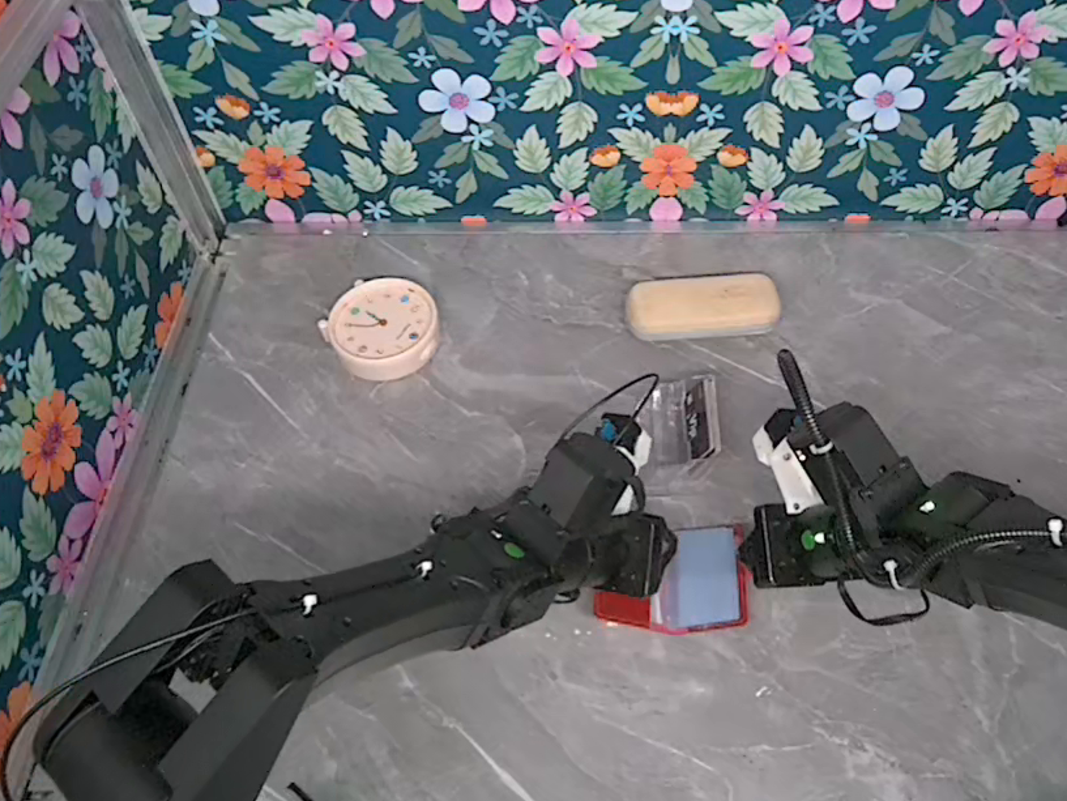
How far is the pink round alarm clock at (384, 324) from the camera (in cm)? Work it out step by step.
Actual span ≈ 13.3 cm
Edge pixels: (344, 365), (425, 283)
Span in pixels = √((425 - 344)² + (365 - 283)²) = 115 px
Focal length ≈ 960 px
Distance = focal length · actual span / span in pixels = 960 · 13.3 / 115 = 111.0 cm
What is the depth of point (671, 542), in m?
0.866
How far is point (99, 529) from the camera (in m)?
1.030
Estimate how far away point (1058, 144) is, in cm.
116.7
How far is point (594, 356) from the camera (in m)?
1.113
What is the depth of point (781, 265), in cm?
120.8
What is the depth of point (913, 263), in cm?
120.2
